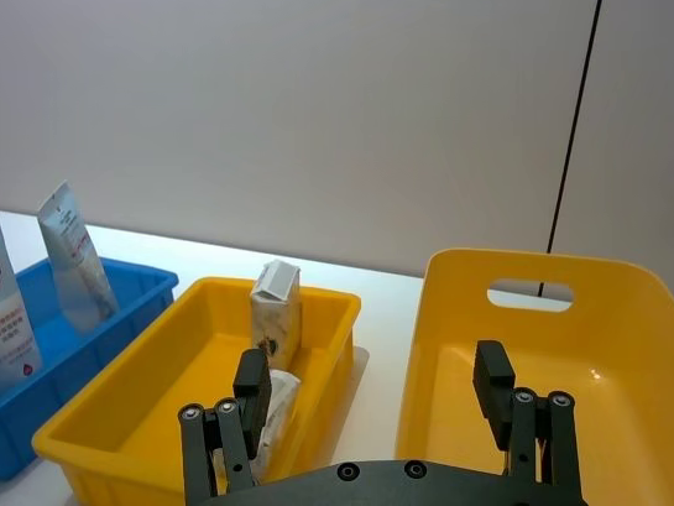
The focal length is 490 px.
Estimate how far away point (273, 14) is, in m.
0.540
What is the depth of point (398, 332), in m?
0.552
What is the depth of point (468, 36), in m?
0.492
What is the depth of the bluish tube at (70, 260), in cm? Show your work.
Physical span ≈ 4.1 cm
Edges: (52, 268), (95, 250)
Apparent span = √((95 − 52)² + (268 − 250)²) = 47 px
Depth = focal length × physical span / apparent span = 490 × 4.1 / 47 = 42.7 cm
